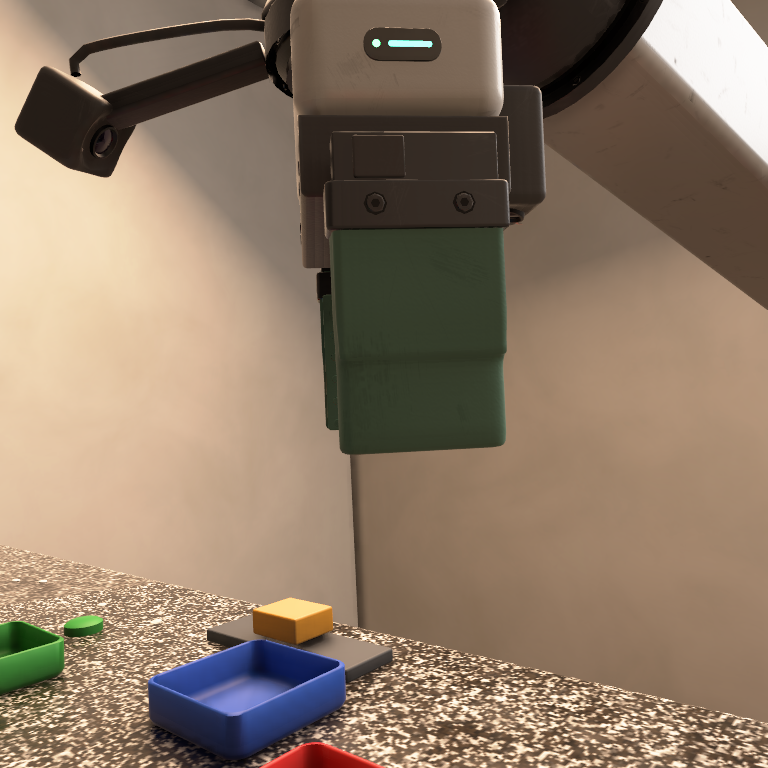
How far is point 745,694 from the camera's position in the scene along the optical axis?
5.427 feet

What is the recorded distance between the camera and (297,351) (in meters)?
2.341

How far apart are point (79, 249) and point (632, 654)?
1868 millimetres

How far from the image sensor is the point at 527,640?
80.53 inches

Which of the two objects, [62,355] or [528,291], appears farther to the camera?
[528,291]

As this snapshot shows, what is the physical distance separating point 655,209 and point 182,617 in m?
0.527

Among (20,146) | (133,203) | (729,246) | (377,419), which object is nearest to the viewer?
(377,419)

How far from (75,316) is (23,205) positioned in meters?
0.298

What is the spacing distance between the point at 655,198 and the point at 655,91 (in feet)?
0.258

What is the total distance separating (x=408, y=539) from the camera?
7.709 ft

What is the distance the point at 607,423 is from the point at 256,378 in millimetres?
1109

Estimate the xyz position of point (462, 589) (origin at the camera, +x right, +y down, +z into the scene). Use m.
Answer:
(0.261, 0.682, 2.201)

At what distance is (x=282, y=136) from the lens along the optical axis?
2355 mm

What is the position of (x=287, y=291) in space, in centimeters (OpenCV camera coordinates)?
(-33.8, -32.4, 232.4)

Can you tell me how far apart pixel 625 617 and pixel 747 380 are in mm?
727

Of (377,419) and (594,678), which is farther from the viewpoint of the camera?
(594,678)

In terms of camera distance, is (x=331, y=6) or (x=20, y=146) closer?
(x=331, y=6)

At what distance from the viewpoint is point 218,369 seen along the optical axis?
6.830 ft

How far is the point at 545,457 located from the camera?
6.588 feet

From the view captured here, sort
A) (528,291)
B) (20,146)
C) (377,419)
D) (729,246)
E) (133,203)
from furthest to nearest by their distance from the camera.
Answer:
(528,291), (133,203), (20,146), (729,246), (377,419)

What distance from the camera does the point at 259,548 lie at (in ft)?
7.075

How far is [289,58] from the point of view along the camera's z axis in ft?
0.650

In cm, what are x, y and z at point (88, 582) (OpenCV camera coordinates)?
(-34.6, 23.2, 77.6)
